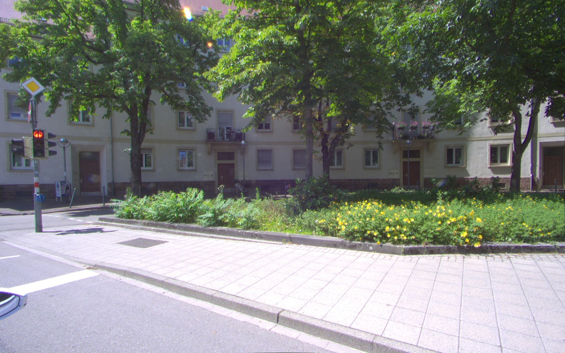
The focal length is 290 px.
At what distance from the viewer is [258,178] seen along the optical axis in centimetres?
2393

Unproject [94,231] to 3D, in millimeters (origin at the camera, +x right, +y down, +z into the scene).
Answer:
(-5645, 1420, 8647)

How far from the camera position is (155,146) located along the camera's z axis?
21.7m

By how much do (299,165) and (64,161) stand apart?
54.9 feet

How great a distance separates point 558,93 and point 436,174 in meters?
15.0

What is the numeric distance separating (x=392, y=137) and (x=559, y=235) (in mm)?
20117

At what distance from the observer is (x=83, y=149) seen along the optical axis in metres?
20.2

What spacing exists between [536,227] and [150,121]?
61.3 feet

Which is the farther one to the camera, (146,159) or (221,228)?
(146,159)

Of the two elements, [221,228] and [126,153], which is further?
[126,153]

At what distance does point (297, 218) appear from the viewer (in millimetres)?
7188

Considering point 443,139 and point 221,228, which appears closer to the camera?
point 221,228

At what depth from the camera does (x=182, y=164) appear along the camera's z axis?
22884 millimetres

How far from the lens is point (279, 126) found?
948 inches

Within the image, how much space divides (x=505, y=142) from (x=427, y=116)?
228 inches

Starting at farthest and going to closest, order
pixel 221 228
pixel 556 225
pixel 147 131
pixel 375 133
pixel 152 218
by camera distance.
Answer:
pixel 375 133 → pixel 147 131 → pixel 152 218 → pixel 221 228 → pixel 556 225

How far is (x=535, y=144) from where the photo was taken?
2106 cm

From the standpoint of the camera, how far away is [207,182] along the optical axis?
22.9 metres

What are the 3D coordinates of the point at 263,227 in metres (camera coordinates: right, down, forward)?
(-0.46, 1.08, 7.03)

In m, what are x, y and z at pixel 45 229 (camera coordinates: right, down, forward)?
(-7.56, 1.46, 9.18)

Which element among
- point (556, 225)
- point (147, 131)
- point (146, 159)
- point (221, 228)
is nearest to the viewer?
point (556, 225)

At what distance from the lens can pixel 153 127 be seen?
21537mm

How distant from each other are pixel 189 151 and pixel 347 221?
1933 cm
